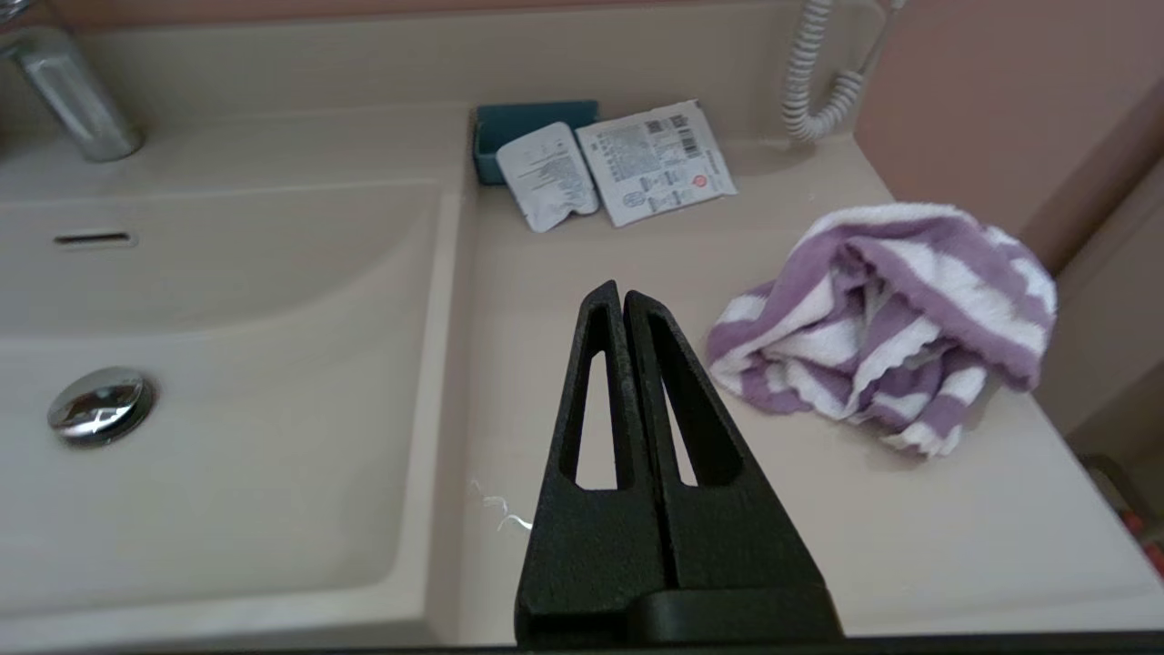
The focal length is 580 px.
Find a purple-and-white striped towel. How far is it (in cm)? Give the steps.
Pixel: (907, 303)
Edges: (855, 422), (917, 203)
Span in pixels = sqrt((917 - 855)^2 + (422 - 203)^2) = 228 px
Real span ≈ 13.7 cm
Depth = focal length * real span / span in pixels = 580 * 13.7 / 228 = 34.9 cm
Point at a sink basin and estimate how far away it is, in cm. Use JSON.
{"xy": [232, 530], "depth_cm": 35.4}
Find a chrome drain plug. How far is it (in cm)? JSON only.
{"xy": [103, 406], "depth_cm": 42.9}
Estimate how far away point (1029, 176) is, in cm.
61.9
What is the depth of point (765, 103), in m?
0.509
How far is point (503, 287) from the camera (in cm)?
43.3
